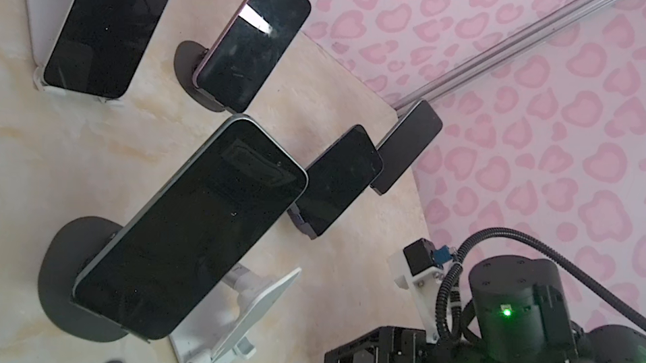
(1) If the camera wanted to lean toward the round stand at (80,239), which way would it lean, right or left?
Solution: Left
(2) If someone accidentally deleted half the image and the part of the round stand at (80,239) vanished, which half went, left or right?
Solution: Left
